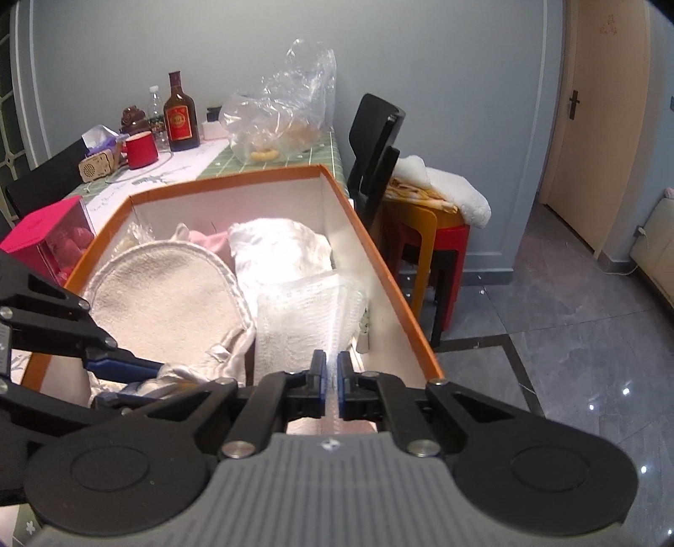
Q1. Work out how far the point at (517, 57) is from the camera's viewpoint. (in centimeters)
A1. The camera sees the point at (517, 57) at a depth of 77.8cm.

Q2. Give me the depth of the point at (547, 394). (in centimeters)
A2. From the viewpoint of this photo, the point at (547, 394) is 96.5cm away.

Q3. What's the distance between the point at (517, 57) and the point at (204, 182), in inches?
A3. A straight line from the point at (517, 57) to the point at (204, 182) would be 46.8in long.

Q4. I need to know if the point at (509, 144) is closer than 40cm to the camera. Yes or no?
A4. no

